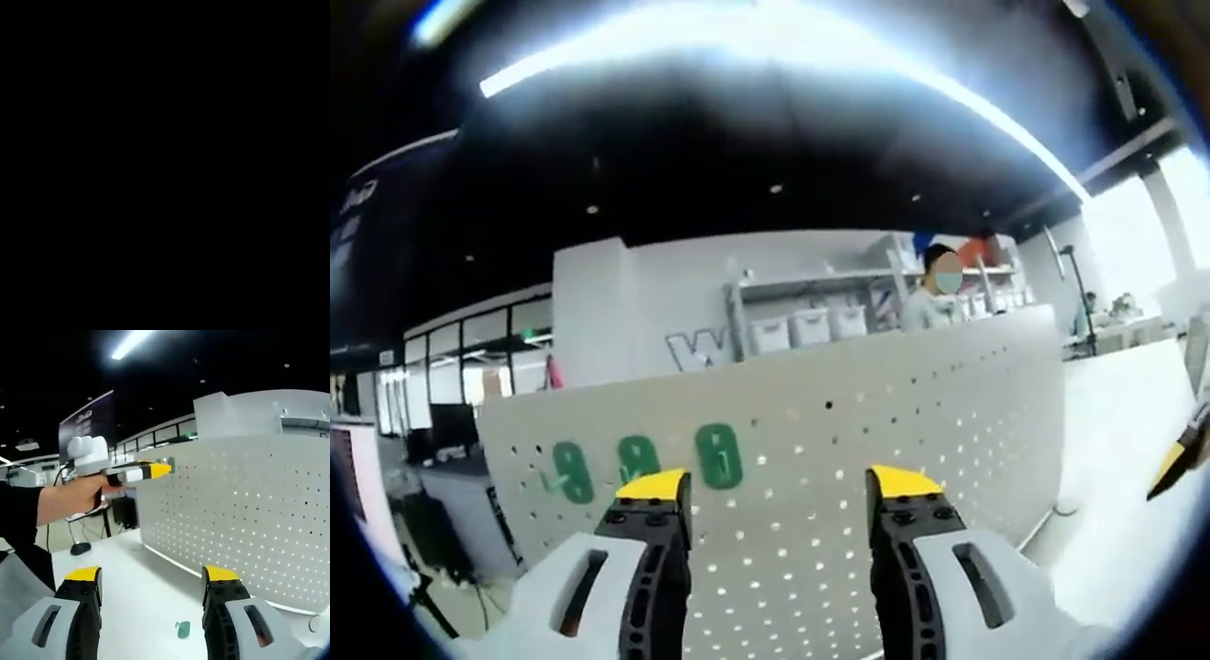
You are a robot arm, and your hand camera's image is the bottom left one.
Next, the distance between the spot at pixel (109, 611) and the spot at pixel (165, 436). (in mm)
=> 4753 millimetres
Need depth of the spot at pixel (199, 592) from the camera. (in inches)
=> 12.2 inches
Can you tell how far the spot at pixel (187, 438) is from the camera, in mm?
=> 3926 millimetres
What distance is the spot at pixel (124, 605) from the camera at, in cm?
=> 26.6 centimetres
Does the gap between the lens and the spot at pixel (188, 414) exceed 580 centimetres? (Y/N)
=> N
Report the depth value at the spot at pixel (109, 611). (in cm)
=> 24.2 centimetres
